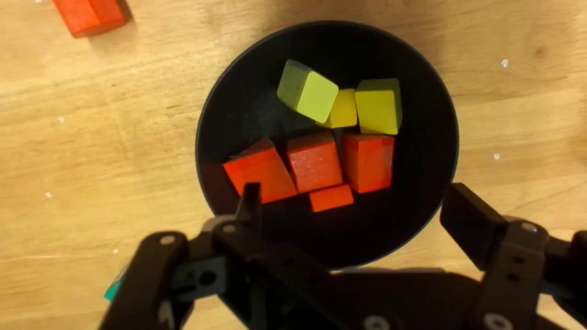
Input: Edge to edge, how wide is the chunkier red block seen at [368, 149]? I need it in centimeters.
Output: 3.7 cm.
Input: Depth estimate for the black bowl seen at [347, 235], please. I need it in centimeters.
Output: 27.0 cm.
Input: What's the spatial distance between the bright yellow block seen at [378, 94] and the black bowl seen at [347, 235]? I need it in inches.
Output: 4.4 in.
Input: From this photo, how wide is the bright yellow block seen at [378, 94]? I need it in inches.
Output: 1.2 in.
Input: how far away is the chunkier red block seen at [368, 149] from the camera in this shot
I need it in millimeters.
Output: 246 mm.
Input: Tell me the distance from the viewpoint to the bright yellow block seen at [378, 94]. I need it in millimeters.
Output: 235 mm.
